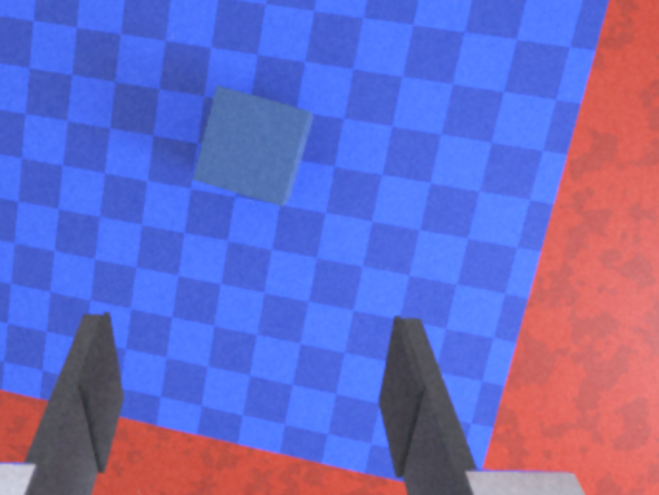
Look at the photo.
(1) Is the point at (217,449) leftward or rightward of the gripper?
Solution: Left.
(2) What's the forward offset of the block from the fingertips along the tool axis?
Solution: 4.7 inches.
